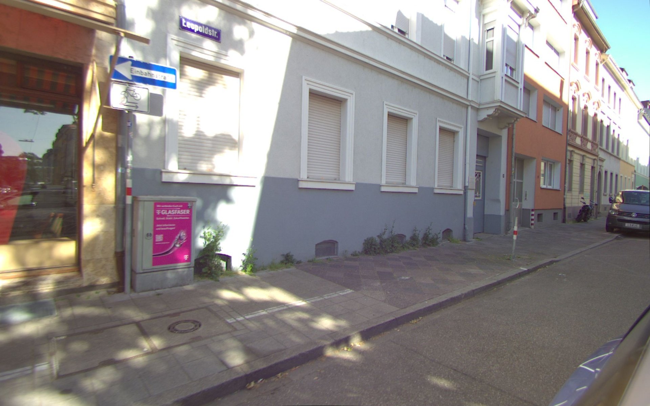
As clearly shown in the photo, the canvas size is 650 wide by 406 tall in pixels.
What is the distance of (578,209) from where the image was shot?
64.8 feet

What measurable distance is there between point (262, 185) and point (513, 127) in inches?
441

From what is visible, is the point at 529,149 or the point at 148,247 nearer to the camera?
the point at 148,247

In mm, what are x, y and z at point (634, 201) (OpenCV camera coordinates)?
(13535, 105, 14473)

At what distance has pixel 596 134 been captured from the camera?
21.9m

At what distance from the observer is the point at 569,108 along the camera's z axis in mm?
17655

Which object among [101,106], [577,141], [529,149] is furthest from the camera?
[577,141]

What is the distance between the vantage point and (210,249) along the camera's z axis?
5243mm

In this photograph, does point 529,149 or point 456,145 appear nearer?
point 456,145

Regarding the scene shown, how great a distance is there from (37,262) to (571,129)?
73.7 ft

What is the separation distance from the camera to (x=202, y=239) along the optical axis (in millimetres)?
5245

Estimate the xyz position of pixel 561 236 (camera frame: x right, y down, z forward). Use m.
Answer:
(8.90, 1.33, 12.40)

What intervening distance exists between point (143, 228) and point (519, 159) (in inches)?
598

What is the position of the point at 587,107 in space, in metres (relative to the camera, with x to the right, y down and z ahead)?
(16.61, -5.48, 20.94)

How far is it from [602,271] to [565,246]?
325 cm

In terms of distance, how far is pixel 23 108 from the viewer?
25.8 ft

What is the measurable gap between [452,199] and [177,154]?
806cm

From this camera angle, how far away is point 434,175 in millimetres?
9591

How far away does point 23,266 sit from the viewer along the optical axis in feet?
13.8

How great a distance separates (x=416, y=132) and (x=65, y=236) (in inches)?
306

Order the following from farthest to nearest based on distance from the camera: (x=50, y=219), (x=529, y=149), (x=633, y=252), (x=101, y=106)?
(x=529, y=149), (x=633, y=252), (x=50, y=219), (x=101, y=106)

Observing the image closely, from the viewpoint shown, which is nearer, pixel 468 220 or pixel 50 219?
pixel 50 219

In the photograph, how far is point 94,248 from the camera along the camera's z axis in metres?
4.37
